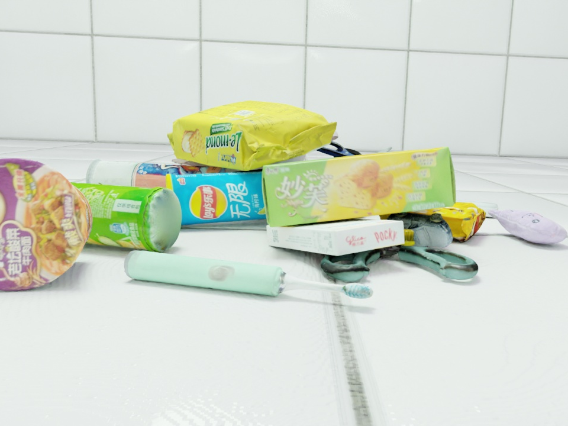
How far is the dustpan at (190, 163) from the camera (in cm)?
101.4
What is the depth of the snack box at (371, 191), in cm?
65.7
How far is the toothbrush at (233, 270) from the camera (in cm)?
46.6
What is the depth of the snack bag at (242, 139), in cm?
82.4
